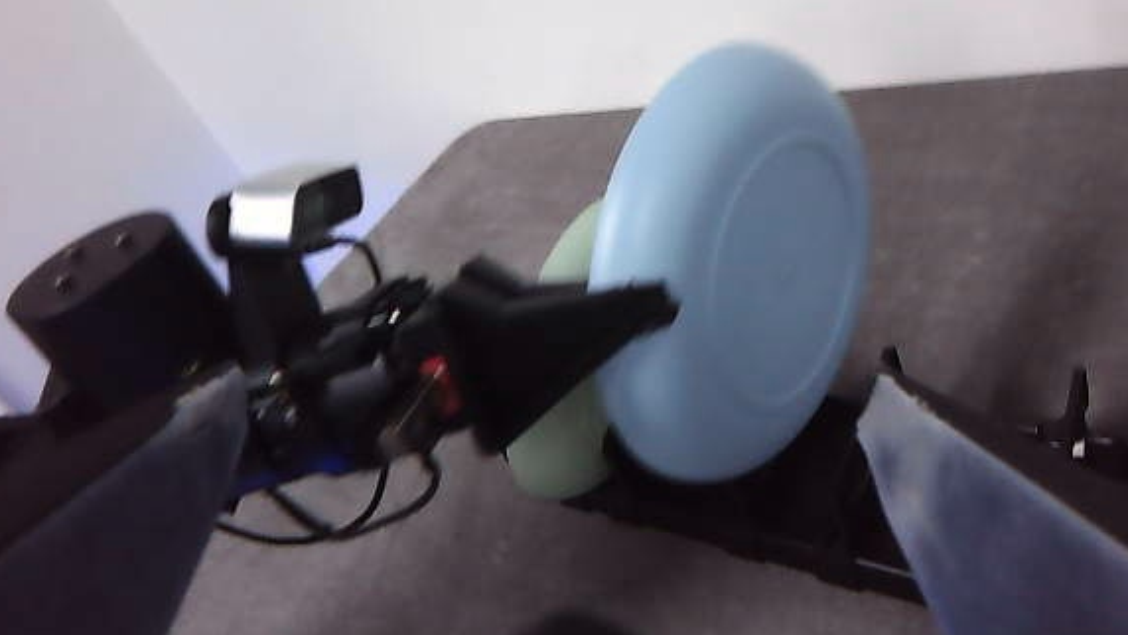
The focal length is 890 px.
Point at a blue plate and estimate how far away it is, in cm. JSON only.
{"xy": [738, 186], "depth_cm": 35.4}
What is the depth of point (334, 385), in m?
0.340
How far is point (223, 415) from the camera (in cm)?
11.7
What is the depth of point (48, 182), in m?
1.401
